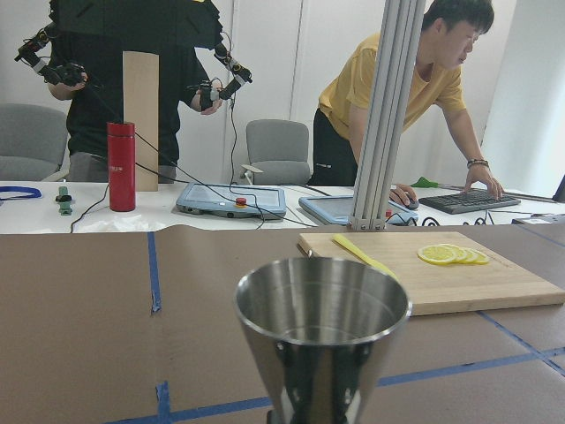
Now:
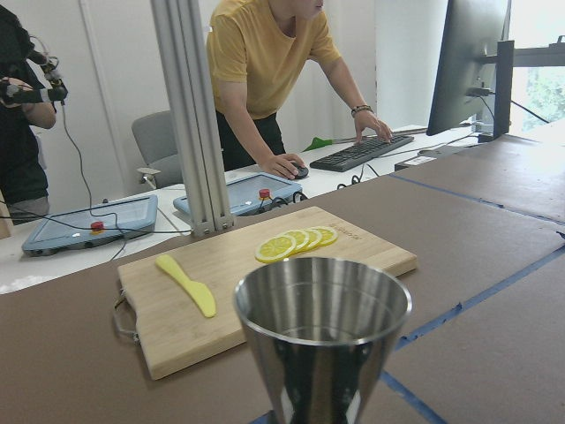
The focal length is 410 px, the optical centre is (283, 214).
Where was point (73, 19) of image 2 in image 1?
[225, 22]
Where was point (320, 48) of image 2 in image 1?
[449, 96]
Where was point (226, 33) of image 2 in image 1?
[370, 64]
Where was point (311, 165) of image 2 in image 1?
[419, 201]
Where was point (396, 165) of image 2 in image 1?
[515, 220]
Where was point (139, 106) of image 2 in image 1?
[255, 110]
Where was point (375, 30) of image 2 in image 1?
[495, 92]
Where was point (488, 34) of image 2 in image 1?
out of view
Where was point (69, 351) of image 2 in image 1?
hidden
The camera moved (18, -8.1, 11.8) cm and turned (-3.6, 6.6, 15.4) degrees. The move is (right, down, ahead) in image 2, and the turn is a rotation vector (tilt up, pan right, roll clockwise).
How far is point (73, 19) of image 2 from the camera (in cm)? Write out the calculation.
In image 1: (225, 22)
Lens distortion: small
Without the rotation = (225, 22) rotated by (3.6, -6.6, -15.4) degrees = (117, 14)
Disparity in x = 117 - 73 = 44 px
Pixels from centre = 117 - 283 = -166 px
Depth = (focal length * move right - pixels from centre * move ahead) / disparity = (410 * 18 - (-166) * 11.8) / 44 = (7380 - (-1958.8)) / 44 = 9338.8 / 44 = 212.2 cm
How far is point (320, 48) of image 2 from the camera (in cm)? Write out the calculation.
In image 1: (449, 96)
Lens distortion: small
Without the rotation = (449, 96) rotated by (3.6, -6.6, -15.4) degrees = (360, 39)
Disparity in x = 360 - 320 = 40 px
Pixels from centre = 360 - 283 = 77 px
Depth = (focal length * move right - pixels from centre * move ahead) / disparity = (410 * 18 - 77 * 11.8) / 40 = (7380 - 908.6) / 40 = 6471.4 / 40 = 161.8 cm
